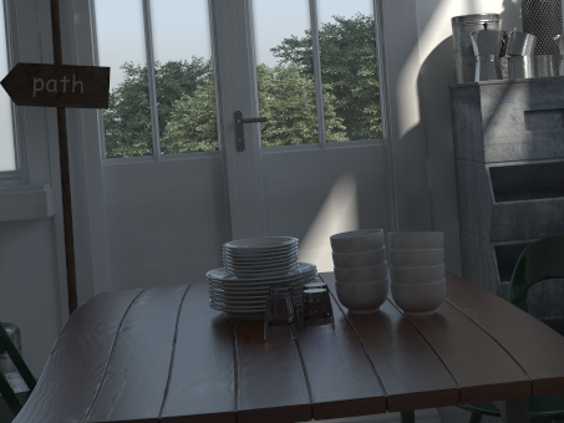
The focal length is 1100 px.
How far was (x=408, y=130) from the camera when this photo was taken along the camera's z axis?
188 inches

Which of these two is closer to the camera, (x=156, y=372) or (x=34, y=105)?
(x=156, y=372)

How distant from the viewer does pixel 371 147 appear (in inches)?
190

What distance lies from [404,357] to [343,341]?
0.82 ft

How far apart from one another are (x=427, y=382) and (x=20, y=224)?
3006mm

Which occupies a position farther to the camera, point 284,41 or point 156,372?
point 284,41

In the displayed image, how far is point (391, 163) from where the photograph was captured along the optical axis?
4.82m

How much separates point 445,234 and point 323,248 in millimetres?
539

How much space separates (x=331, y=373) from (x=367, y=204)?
104 inches

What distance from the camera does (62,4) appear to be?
467 centimetres

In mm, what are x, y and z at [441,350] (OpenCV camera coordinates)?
(344, 298, 2395)

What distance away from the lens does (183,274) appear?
15.9 ft

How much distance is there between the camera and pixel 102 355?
2639 mm

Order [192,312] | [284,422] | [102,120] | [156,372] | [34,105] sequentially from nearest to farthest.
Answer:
[284,422] → [156,372] → [192,312] → [34,105] → [102,120]

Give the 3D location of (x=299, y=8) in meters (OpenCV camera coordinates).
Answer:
(0.08, -0.89, 4.79)

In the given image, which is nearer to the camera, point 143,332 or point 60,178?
point 143,332

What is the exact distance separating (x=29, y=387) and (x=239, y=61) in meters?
1.65

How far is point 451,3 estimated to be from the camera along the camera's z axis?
475 cm

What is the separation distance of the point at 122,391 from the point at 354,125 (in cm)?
275

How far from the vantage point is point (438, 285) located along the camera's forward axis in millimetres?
2782

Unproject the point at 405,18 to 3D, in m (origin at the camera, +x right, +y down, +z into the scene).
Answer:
(0.54, -0.84, 4.73)

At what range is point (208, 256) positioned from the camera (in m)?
4.85

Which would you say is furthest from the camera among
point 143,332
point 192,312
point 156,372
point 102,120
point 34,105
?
point 102,120
